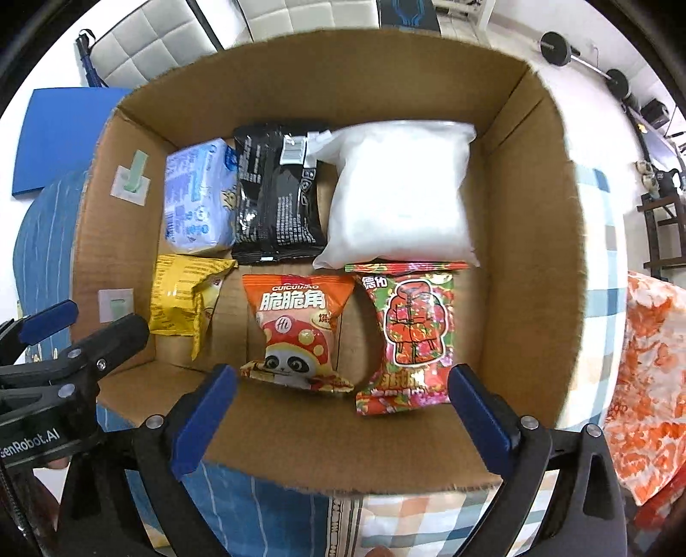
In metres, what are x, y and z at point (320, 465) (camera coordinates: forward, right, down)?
(0.136, -0.013, 0.110)

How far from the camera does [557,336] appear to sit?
12.1 cm

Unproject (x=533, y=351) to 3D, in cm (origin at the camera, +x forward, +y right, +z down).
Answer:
(14.6, 13.5, 4.5)

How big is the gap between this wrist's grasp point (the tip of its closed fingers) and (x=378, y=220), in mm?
99

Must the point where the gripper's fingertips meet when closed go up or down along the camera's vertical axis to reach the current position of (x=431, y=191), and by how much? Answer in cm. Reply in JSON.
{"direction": "up", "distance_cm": 10.5}

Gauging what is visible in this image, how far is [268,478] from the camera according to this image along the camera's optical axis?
0.386ft

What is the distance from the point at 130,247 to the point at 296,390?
0.791ft

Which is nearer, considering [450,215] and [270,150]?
[450,215]

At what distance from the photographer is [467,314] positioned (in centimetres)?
22.9

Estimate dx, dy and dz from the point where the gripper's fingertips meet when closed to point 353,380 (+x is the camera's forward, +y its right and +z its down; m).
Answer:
(0.109, 0.010, 0.050)

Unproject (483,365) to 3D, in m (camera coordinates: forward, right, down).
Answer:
(0.219, 0.136, 0.073)

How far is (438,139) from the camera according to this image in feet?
0.57

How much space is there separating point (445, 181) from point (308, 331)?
156 millimetres

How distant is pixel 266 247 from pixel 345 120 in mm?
149

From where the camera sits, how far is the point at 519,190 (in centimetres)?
16.7

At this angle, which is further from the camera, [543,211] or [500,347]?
[500,347]

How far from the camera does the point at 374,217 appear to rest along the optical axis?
0.580ft

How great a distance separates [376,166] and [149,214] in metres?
0.26

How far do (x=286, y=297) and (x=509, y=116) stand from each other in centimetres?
25.5

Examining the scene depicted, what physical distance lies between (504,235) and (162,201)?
1.238 feet

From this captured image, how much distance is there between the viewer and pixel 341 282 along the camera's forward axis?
0.23 meters

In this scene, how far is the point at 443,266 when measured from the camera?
0.644 ft

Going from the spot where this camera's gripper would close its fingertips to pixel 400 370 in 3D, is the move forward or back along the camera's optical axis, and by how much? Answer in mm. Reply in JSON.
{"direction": "forward", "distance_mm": 64}

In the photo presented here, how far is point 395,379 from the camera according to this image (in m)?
0.19
